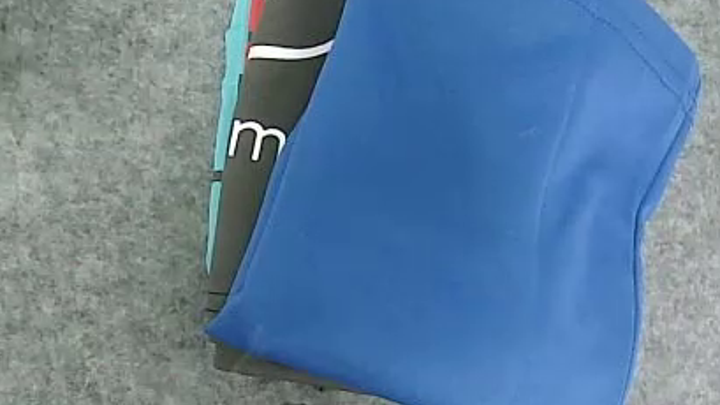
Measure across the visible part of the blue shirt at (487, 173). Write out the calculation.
Physical span ≈ 13.1 cm
Edges: (311, 101), (642, 236)
Span in pixels = √((642 - 311)² + (236 - 101)²) = 357 px
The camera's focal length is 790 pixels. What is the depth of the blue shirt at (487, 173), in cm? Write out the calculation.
Depth = focal length · physical span / span in pixels = 790 · 13.1 / 357 = 29.0 cm
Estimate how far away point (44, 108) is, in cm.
29.7
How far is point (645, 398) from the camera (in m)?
0.373
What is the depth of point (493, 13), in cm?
26.6
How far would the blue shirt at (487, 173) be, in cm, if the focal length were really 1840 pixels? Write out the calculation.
Depth = focal length · physical span / span in pixels = 1840 · 13.1 / 357 = 67.5 cm
